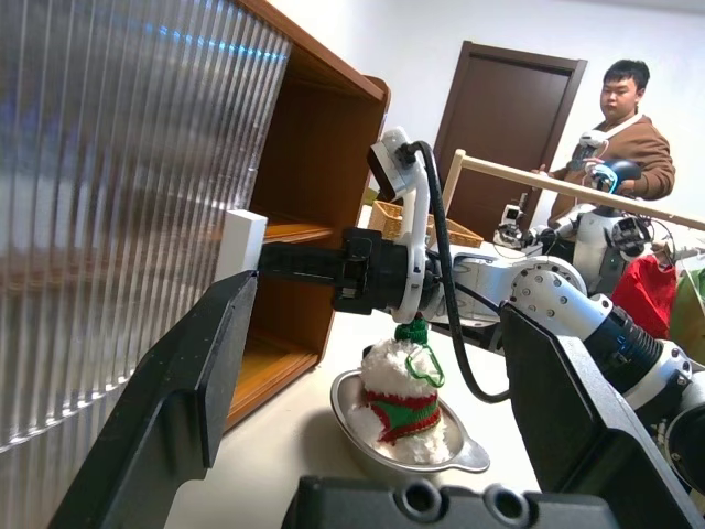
How far does the camera sit from the toy @ (405, 397)? No need to be exact.
36 centimeters
What's the spatial distance between pixel (599, 337) and the toy @ (405, 397)? No need to be exact.
15 centimeters
which one closer to camera, the shallow metal bowl @ (468, 450) or pixel (578, 438)?
pixel (578, 438)
From this vantage point, how far off is pixel (528, 385)? No need to be exact.
9 centimeters
Q: distance between pixel (680, 436) and the shallow metal bowl @ (468, 450)? No need to be exact.
16 centimeters
Looking at this photo, what's the depth of pixel (122, 64)? No need to be exact.
18 centimeters
